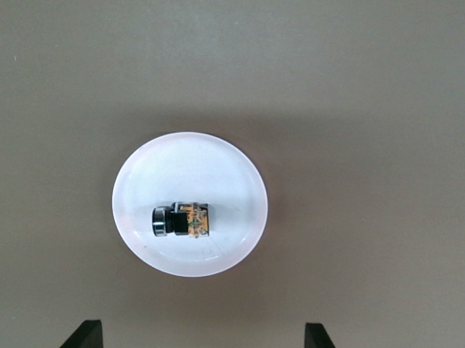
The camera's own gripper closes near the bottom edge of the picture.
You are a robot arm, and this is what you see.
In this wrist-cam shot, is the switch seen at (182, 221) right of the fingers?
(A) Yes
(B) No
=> (B)
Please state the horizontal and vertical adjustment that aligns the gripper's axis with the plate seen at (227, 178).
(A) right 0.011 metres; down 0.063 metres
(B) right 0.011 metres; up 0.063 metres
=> (B)
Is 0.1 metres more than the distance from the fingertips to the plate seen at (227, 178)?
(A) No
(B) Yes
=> (A)
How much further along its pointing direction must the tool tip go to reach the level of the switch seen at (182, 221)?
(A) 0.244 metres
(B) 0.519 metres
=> (A)
